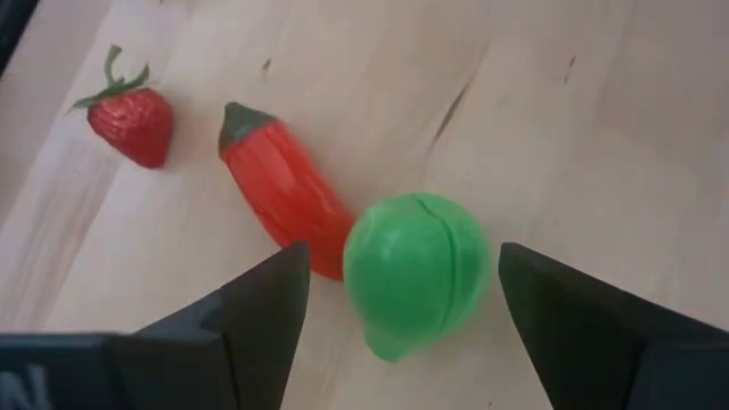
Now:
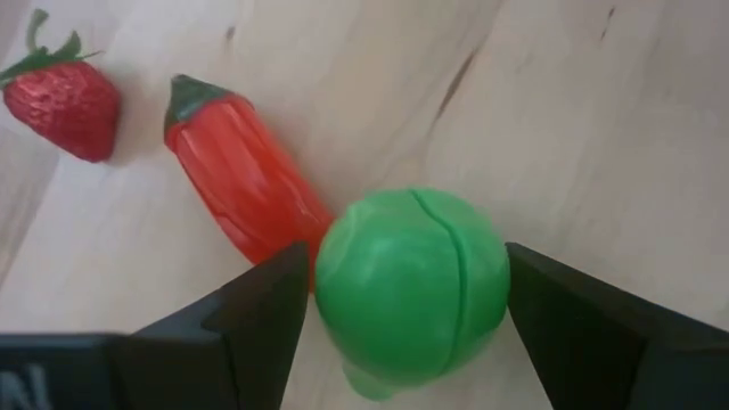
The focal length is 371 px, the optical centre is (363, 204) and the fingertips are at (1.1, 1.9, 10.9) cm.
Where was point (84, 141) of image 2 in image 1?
[147, 152]
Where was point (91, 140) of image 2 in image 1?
[152, 151]
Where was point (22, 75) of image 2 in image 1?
[106, 100]
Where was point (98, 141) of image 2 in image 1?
[157, 152]
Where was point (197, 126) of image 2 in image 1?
[246, 146]
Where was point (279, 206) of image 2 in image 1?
[310, 208]
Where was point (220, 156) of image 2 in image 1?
[263, 169]
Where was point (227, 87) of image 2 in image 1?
[270, 112]
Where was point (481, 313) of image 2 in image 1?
[467, 284]
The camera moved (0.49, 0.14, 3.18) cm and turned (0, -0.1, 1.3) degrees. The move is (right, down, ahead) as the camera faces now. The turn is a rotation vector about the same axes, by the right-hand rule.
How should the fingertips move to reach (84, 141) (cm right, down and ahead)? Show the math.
Same point in image 1: (147, 152)
Lens distortion: small
With the camera's turn undone = (147, 152) rotated by (0, 0.1, -1.3) degrees = (147, 157)
Disparity in x = 147 − 84 = 63 px
Pixels from centre = 147 − 363 = -216 px
Depth = (focal length × move right − pixels from centre × move ahead) ÷ disparity = (371 × 0.49 − (-216) × 3.18) ÷ 63 = (181.79 − (-686.88)) ÷ 63 = 868.67 ÷ 63 = 13.8 cm
Right of the camera = (x − centre x) × depth ÷ focal length = (84 − 363) × 13.8 ÷ 371 = -10.4 cm
Down from the camera = (y − centre y) × depth ÷ focal length = (141 − 204) × 13.8 ÷ 371 = -2.3 cm
From the fingertips = (right, down, depth) − fingertips = (-10.4, -2.3, 13.8) − (1.1, 1.9, 10.9) = (-11.5, -4.2, 2.9) cm
Between the fingers? no
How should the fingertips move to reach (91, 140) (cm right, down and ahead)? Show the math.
Same point in image 1: (152, 151)
Lens distortion: small
With the camera's turn undone = (152, 151) rotated by (0, 0.1, -1.3) degrees = (152, 156)
Disparity in x = 152 − 91 = 61 px
Pixels from centre = 152 − 363 = -211 px
Depth = (focal length × move right − pixels from centre × move ahead) ÷ disparity = (371 × 0.49 − (-211) × 3.18) ÷ 61 = (181.79 − (-670.98)) ÷ 61 = 852.77 ÷ 61 = 14.0 cm
Right of the camera = (x − centre x) × depth ÷ focal length = (91 − 363) × 14.0 ÷ 371 = -10.3 cm
Down from the camera = (y − centre y) × depth ÷ focal length = (140 − 204) × 14.0 ÷ 371 = -2.4 cm
From the fingertips = (right, down, depth) − fingertips = (-10.3, -2.4, 14.0) − (1.1, 1.9, 10.9) = (-11.4, -4.3, 3.1) cm
Between the fingers? no
